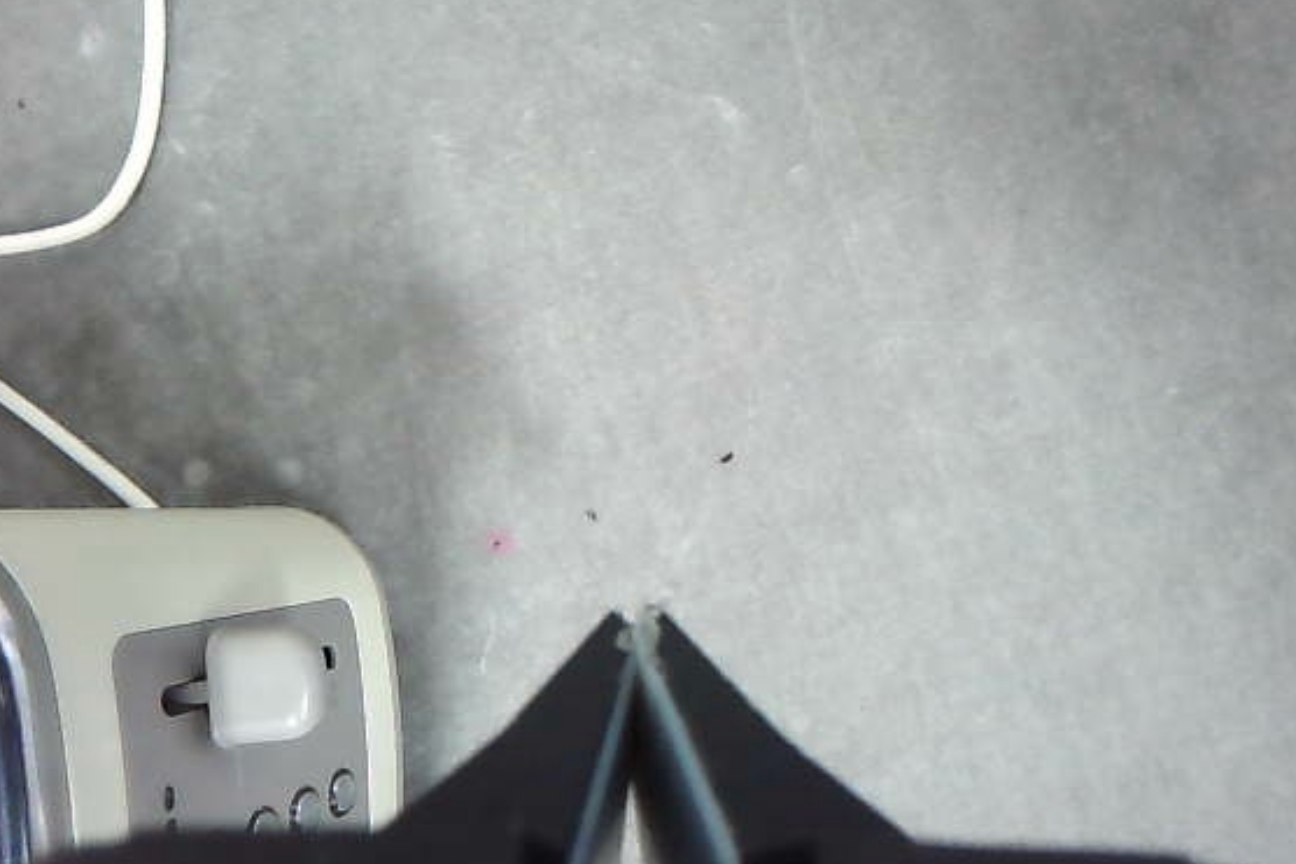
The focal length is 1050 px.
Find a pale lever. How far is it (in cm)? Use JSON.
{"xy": [266, 685], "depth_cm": 25.4}
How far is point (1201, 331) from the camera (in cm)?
33.4
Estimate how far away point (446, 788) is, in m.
0.086
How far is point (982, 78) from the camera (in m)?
0.352
